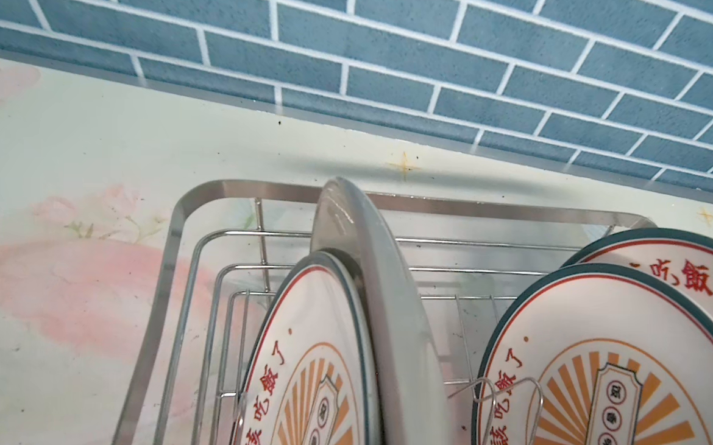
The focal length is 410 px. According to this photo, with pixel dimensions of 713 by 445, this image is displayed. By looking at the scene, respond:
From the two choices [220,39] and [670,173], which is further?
[670,173]

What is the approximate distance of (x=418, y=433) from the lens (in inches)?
2.77

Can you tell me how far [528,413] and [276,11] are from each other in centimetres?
36.1

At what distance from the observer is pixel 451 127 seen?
458mm

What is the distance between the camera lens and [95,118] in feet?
1.326

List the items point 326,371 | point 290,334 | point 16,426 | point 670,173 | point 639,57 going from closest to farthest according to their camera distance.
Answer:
1. point 326,371
2. point 290,334
3. point 16,426
4. point 639,57
5. point 670,173

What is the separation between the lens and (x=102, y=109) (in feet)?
1.344

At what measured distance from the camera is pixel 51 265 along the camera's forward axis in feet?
1.081

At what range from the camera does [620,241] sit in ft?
0.642

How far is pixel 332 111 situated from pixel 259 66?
0.078 metres

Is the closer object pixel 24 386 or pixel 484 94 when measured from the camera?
pixel 24 386

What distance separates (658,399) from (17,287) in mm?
387

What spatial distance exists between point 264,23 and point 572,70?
292mm

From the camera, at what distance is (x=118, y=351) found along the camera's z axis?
30.0cm

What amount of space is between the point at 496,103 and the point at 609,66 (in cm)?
11.5

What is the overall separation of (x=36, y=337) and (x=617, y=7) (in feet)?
1.604

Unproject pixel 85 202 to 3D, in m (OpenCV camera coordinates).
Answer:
(-0.195, -0.012, 0.359)

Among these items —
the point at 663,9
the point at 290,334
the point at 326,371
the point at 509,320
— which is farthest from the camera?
the point at 663,9

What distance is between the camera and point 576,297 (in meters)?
0.209

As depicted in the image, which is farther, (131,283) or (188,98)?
(188,98)

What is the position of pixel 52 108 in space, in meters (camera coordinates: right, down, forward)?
(-0.240, -0.085, 0.404)

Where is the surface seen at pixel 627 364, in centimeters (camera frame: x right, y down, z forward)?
(13.5, 6.6, 17.8)

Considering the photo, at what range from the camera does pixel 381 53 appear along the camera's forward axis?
40.1cm
